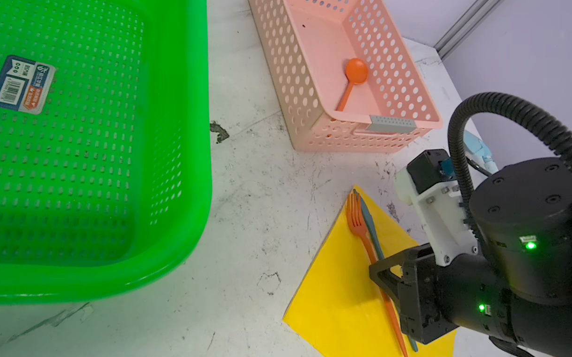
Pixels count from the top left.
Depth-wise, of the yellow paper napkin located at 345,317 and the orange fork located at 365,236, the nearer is the yellow paper napkin.
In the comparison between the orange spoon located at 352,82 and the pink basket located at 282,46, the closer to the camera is the pink basket.
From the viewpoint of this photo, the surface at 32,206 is 24.6 cm away.
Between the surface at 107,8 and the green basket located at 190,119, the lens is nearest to the green basket located at 190,119.
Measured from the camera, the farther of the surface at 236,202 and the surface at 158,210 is the surface at 236,202.
